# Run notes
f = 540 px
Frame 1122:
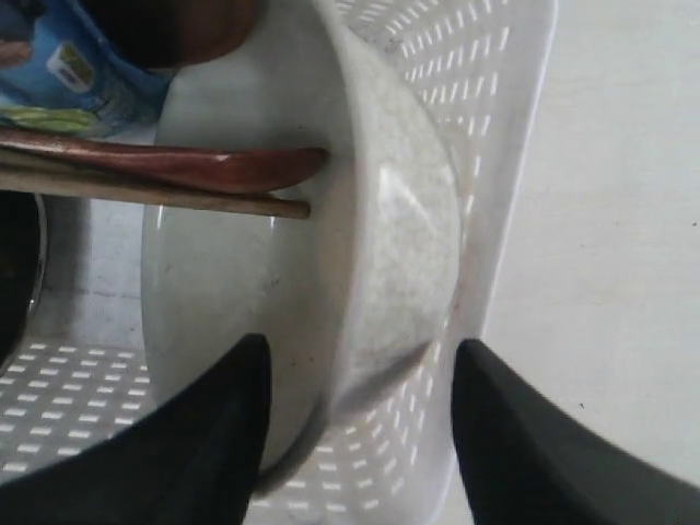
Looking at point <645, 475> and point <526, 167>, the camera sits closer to point <645, 475>.
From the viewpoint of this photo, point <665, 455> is 9.8 inches away.
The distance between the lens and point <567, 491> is 2.5 inches.
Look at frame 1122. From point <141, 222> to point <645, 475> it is 6.7 inches.
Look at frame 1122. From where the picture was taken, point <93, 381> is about 7.1 inches away.
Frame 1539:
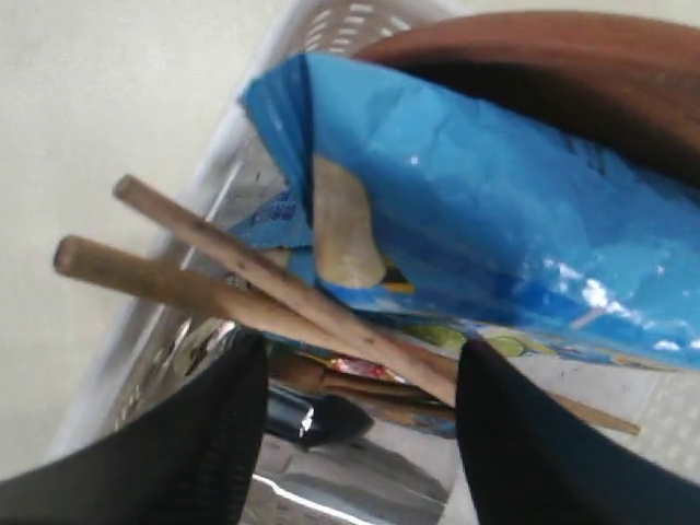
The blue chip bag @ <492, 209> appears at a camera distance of 3.1 inches.
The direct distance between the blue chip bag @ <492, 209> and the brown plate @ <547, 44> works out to 1.0 inches.
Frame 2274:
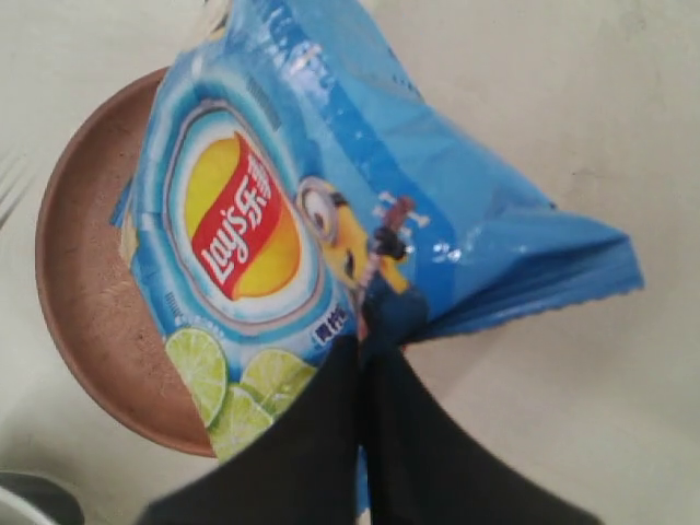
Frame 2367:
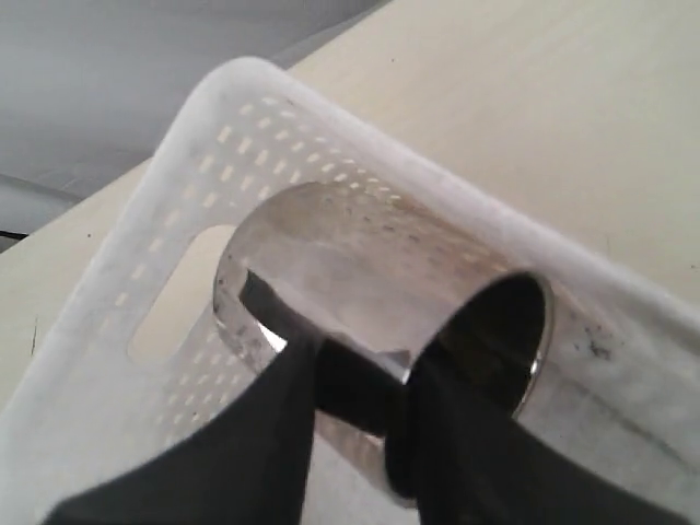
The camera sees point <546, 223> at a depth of 6.6 inches.
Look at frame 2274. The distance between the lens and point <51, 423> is 8.8 inches.
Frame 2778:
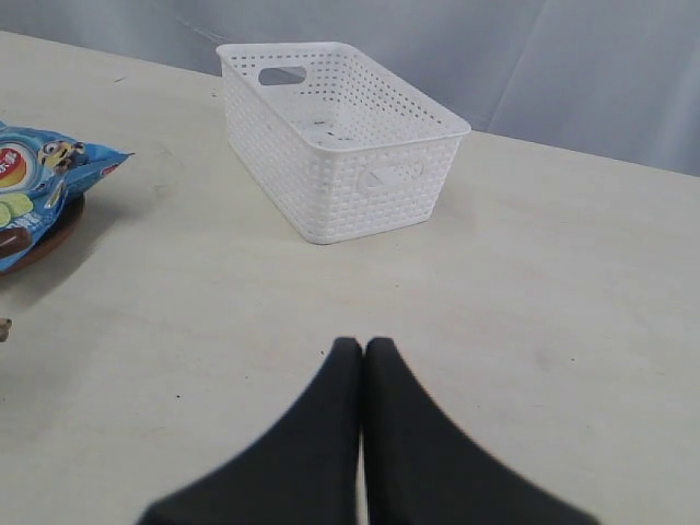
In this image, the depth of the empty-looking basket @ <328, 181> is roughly 15.1 inches.
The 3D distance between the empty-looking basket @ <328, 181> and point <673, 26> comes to 31.7 inches.
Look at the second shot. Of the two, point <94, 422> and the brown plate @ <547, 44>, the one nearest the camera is the brown plate @ <547, 44>.
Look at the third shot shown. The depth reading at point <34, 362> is 8.8 inches.
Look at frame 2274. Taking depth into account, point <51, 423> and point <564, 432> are 8.0 inches apart.
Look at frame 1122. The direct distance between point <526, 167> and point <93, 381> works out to 6.8 inches.
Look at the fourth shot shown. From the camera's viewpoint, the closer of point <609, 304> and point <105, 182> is point <609, 304>.
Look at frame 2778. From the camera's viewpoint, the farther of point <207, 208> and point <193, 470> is point <207, 208>.
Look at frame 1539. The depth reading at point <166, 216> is 3.3 inches.
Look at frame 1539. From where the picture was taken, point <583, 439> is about 3.1 inches away.
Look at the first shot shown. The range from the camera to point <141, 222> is 7.6 inches.
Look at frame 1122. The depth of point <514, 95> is 7.9 inches.
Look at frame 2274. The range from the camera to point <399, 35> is 8.2 inches.
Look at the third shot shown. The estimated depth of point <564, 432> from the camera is 7.9 inches.
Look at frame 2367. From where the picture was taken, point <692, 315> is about 5.5 inches away.
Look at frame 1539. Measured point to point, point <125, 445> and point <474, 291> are 2.2 inches apart.
